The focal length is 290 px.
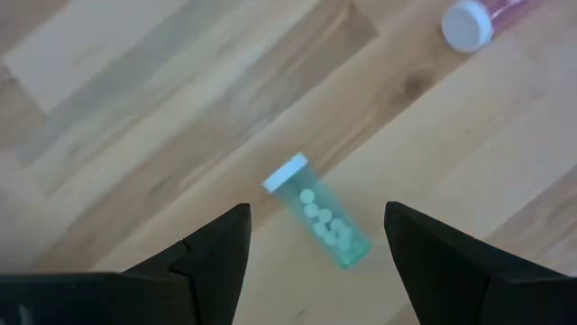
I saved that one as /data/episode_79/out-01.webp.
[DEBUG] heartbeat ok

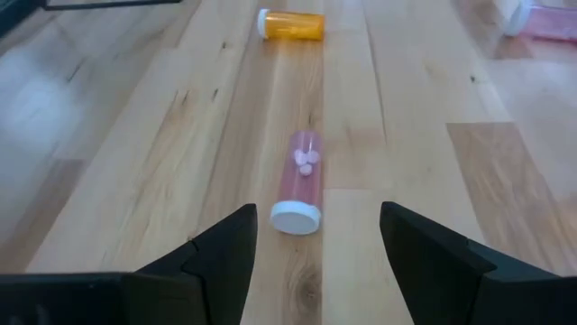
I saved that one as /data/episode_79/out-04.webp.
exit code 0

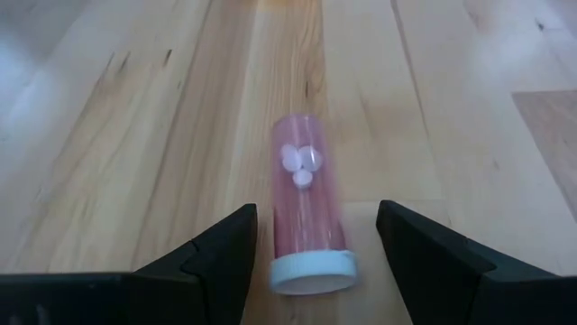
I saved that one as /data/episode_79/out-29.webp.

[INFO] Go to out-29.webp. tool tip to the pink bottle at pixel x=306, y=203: 0.02m
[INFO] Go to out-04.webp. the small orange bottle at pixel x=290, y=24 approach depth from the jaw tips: 0.22m
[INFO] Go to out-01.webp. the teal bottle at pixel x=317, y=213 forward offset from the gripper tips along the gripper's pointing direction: 0.06m
